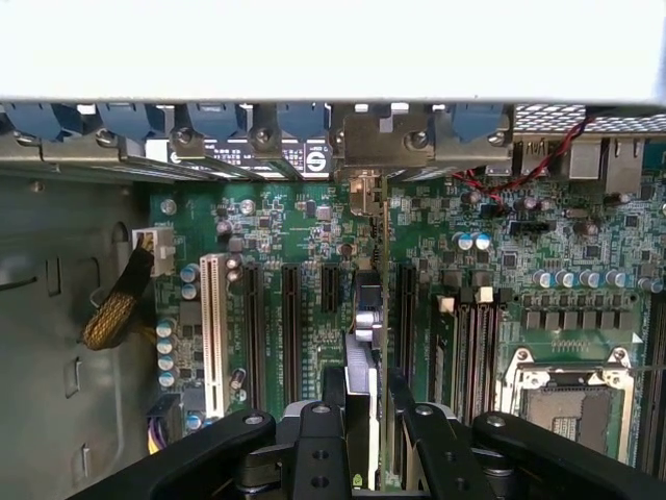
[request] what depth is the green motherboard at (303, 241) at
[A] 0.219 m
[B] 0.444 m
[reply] [A] 0.219 m
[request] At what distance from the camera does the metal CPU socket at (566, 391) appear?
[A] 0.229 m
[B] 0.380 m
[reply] [A] 0.229 m
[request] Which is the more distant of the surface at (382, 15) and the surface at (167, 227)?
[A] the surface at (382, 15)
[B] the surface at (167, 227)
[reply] [B] the surface at (167, 227)
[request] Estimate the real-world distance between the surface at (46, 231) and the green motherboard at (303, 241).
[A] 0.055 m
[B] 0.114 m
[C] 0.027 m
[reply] [B] 0.114 m
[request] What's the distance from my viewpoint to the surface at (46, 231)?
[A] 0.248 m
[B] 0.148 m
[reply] [B] 0.148 m
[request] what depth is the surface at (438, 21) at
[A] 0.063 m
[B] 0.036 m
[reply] [A] 0.063 m
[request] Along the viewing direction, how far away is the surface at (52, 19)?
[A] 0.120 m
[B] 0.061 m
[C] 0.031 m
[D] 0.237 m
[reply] [B] 0.061 m
